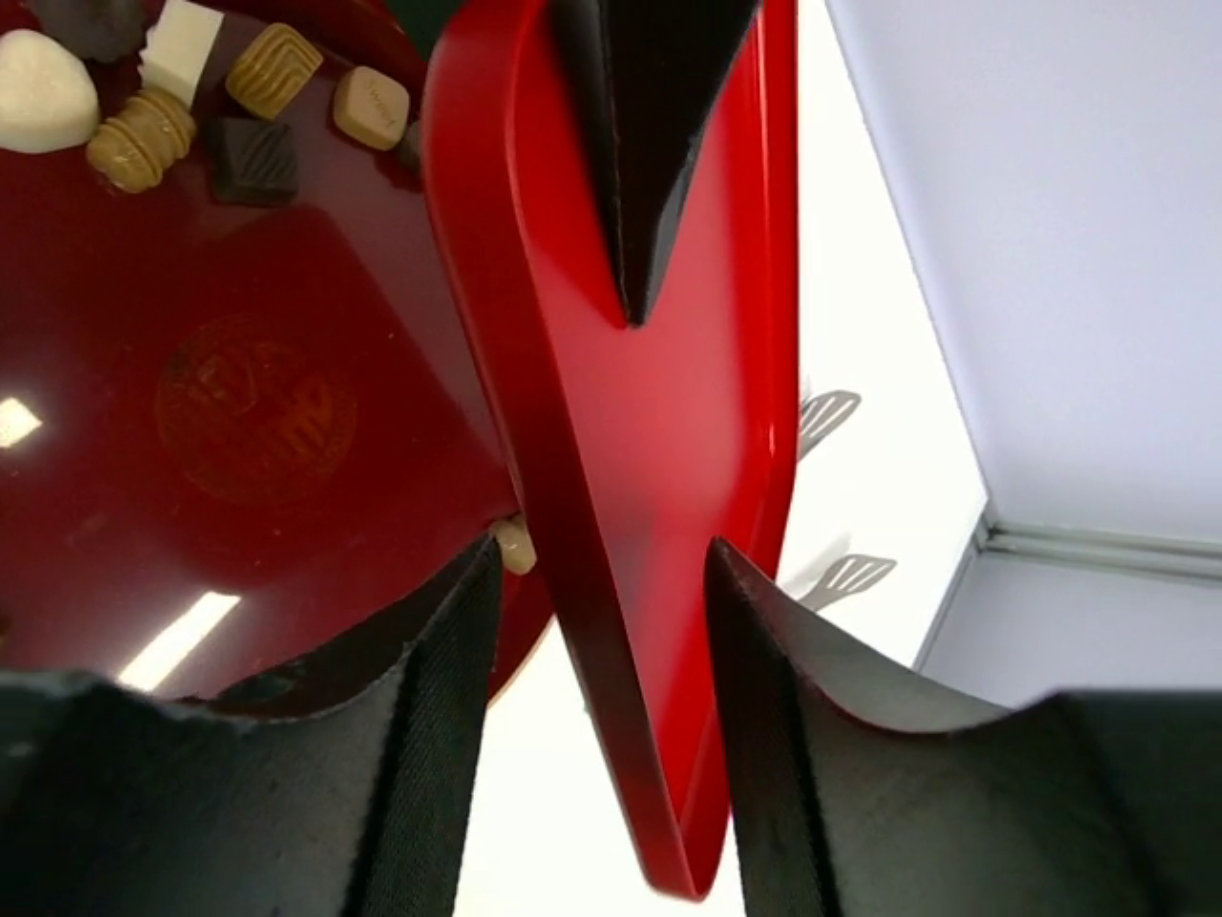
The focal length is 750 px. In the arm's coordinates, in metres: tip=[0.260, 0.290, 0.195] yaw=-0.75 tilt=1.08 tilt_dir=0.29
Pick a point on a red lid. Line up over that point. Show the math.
Red lid: pixel (669, 480)
Where the gripper would land: (599, 548)
Gap right in the image: about 0.027 m
Gap up in the image: about 0.013 m
Image right, in the arm's axes = (cos(yaw), sin(yaw)) = (cos(-0.75), sin(-0.75)) = (0.732, -0.682)
Image up, in the arm's axes = (-sin(yaw), cos(yaw)) = (0.682, 0.732)
Move = gap right * image right + gap up * image up = 0.027 * (0.732, -0.682) + 0.013 * (0.682, 0.732) = (0.029, -0.009) m
New position = tip + move = (0.260, 0.290) + (0.029, -0.009) = (0.289, 0.281) m
Length of the move = sqrt(0.029^2 + (-0.009)^2) = 0.030 m
Already lined up (within 0.02 m)? 0.030 >= 0.02, so no
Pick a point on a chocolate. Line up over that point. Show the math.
Chocolate: pixel (144, 140)
Where the gripper would land: (599, 548)
Gap right in the image: about -0.050 m
Gap up in the image: about 0.115 m
Image right, in the arm's axes = (cos(yaw), sin(yaw)) = (cos(-0.75), sin(-0.75)) = (0.732, -0.682)
Image up, in the arm's axes = (-sin(yaw), cos(yaw)) = (0.682, 0.732)
Move = gap right * image right + gap up * image up = -0.050 * (0.732, -0.682) + 0.115 * (0.682, 0.732) = (0.042, 0.118) m
New position = tip + move = (0.260, 0.290) + (0.042, 0.118) = (0.302, 0.408) m
Length of the move = sqrt(0.042^2 + 0.118^2) = 0.125 m
Already lined up (within 0.02 m)? 0.125 >= 0.02, so no
